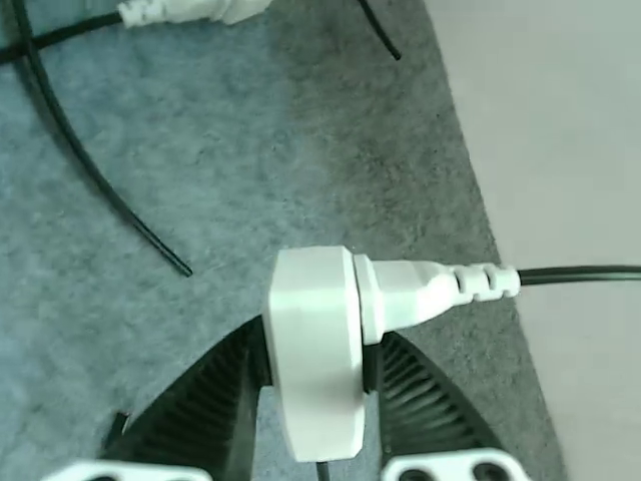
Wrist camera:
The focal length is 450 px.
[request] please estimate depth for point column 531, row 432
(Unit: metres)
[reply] 0.384
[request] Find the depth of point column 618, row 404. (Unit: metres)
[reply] 0.300
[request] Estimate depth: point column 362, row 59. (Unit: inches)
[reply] 9.7
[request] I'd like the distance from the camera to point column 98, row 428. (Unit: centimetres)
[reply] 18.0
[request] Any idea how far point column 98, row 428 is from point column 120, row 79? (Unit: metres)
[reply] 0.138
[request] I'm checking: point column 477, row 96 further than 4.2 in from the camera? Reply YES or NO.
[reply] YES
